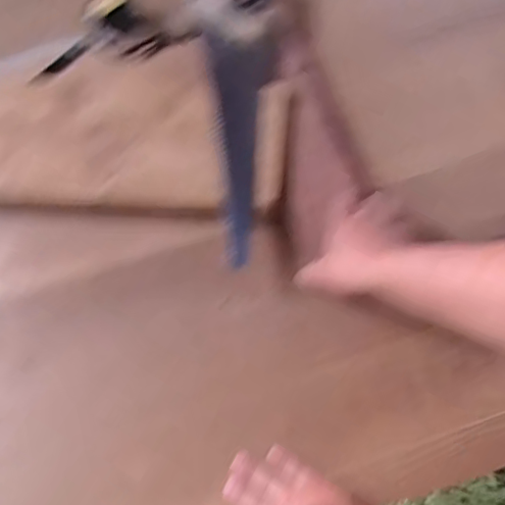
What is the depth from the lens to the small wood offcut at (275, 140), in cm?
70.1
